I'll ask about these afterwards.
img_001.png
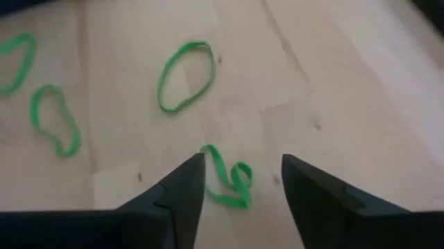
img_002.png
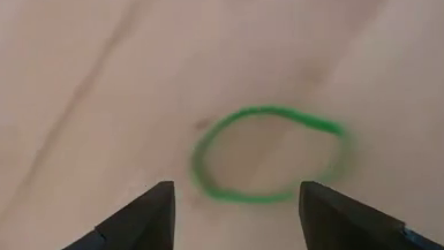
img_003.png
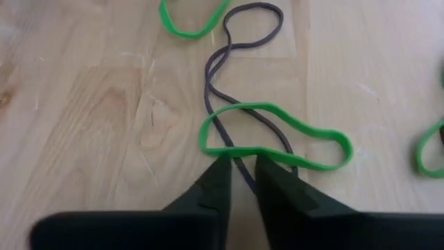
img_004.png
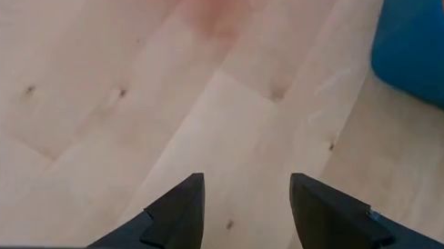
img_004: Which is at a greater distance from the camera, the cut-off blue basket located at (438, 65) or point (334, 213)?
the cut-off blue basket located at (438, 65)

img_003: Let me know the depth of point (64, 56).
0.135 m

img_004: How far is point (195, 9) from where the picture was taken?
0.207 m

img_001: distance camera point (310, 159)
0.162 m

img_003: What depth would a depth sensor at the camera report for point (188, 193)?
0.068 m

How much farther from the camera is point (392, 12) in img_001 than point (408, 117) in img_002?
0.032 m

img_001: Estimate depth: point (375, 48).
0.186 m

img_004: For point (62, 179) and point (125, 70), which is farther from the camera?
point (125, 70)

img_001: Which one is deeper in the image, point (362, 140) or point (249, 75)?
point (249, 75)

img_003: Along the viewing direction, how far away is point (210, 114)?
0.111 m

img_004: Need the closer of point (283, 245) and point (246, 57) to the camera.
point (283, 245)

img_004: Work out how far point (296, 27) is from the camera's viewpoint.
0.219 m

